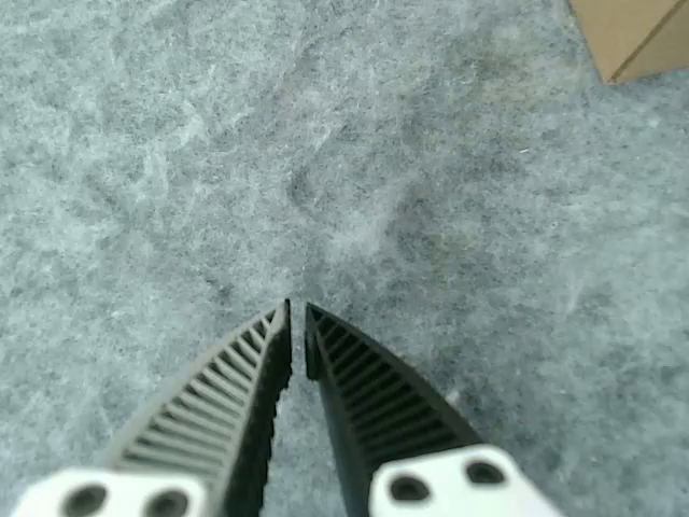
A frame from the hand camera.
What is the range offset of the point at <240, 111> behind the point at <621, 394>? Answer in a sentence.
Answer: From the camera, the point at <240, 111> is more distant than the point at <621, 394> by 2.7 cm.
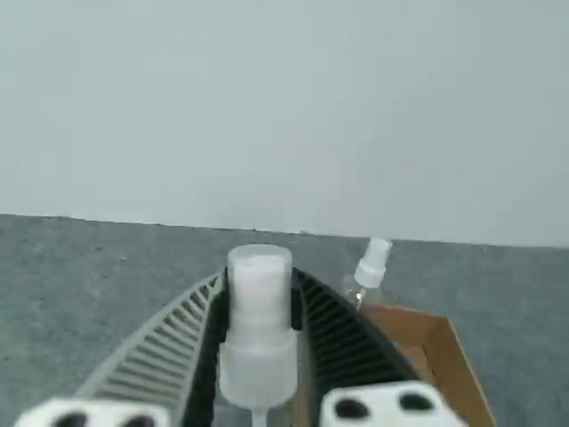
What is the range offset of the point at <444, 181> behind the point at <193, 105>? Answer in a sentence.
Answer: From the camera, the point at <444, 181> is more distant than the point at <193, 105> by 13.3 cm.
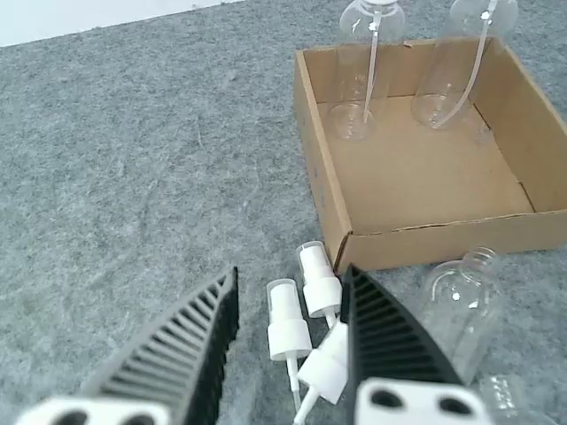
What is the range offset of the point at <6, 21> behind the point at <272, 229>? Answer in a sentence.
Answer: From the camera, the point at <6, 21> is more distant than the point at <272, 229> by 10.3 cm.
